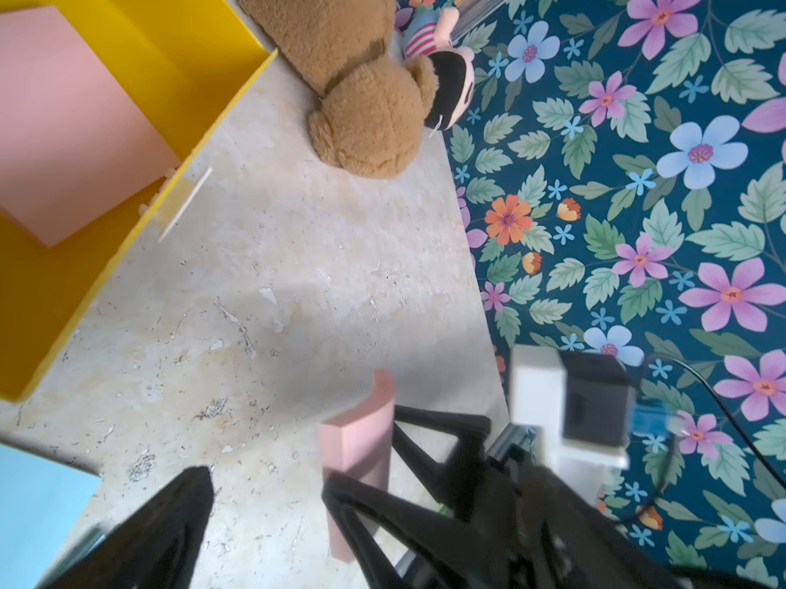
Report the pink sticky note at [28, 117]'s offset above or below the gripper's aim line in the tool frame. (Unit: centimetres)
up: 8.9
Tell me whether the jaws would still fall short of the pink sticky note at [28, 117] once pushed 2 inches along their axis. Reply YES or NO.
YES
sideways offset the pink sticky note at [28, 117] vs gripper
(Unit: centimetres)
left: 14.4
